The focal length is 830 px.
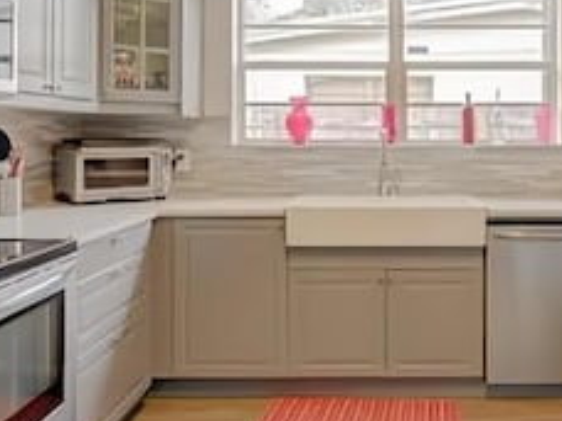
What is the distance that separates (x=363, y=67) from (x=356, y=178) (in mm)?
596

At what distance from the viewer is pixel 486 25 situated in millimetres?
4243

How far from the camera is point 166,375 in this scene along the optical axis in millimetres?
3855

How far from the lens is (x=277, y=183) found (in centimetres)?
435

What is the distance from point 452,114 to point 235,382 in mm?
1740

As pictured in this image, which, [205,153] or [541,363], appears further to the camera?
[205,153]

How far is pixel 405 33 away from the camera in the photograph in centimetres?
431

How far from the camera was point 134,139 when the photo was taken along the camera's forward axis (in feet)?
14.3

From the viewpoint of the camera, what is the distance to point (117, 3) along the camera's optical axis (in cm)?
388

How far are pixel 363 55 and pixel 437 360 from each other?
1.65 meters

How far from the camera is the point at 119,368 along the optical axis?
3.41m

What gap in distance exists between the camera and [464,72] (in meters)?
4.29

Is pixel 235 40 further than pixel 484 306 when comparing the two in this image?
Yes

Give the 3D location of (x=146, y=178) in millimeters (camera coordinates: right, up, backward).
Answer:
(-625, 163, -4132)

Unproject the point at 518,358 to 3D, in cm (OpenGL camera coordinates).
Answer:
(106, -66, -364)

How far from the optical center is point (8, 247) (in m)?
2.55

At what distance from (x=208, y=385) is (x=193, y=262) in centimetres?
58

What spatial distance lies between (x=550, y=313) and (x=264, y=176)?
1613 millimetres

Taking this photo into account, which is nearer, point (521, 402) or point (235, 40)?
point (521, 402)

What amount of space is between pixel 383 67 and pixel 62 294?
7.43 feet

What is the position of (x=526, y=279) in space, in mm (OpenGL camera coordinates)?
(1093, -306, -3609)
